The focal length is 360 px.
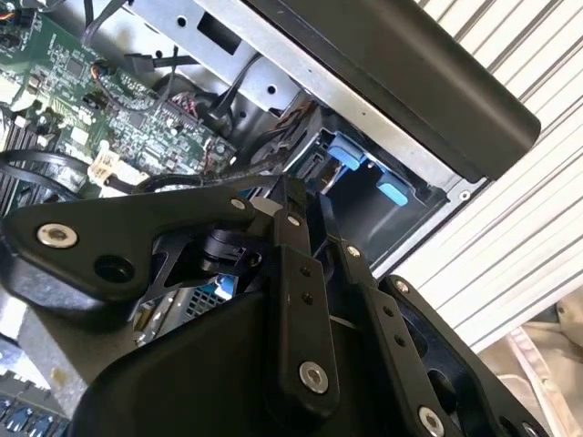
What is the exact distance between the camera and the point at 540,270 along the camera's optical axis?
38.6 cm

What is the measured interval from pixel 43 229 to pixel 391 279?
0.093 m

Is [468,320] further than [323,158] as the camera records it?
Yes

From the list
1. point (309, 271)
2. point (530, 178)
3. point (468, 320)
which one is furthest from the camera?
point (468, 320)

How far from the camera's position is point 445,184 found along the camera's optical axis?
0.162 meters

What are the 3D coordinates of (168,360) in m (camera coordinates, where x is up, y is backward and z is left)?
(-0.024, -0.061, 0.021)

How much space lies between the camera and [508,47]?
28.3cm

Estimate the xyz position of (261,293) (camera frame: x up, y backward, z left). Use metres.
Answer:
(-0.018, -0.087, 0.007)

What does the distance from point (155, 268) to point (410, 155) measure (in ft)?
0.378

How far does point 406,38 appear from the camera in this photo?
0.445 feet

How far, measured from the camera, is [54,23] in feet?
0.901

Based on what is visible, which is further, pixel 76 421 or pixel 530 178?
pixel 530 178

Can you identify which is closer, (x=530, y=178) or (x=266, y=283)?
(x=266, y=283)

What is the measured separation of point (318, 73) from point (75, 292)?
117 mm

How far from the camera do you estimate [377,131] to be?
0.498ft

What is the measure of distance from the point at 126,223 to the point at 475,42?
307 millimetres

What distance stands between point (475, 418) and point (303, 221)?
70 mm

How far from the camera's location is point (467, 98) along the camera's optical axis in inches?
5.67

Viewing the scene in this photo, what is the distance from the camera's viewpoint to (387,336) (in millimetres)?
81

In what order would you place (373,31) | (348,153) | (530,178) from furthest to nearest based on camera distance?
(530,178) → (348,153) → (373,31)

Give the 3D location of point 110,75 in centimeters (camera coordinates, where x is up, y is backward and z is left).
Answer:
(11.4, -28.6, 14.3)

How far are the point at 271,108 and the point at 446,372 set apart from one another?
17.4cm

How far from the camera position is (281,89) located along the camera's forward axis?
213 mm
